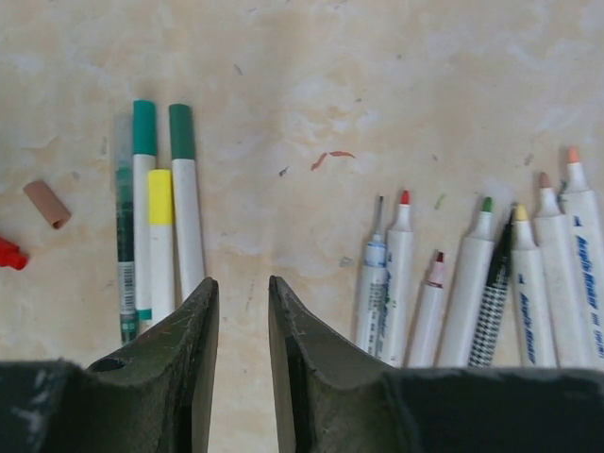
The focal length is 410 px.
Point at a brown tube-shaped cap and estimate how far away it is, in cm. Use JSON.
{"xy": [39, 192], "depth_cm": 24.3}
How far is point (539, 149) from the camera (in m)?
0.192
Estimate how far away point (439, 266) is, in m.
0.200
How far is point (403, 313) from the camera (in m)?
0.200
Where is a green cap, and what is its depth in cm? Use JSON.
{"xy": [180, 122], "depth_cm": 22.2}
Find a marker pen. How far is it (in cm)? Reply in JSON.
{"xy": [536, 346], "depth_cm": 18.6}
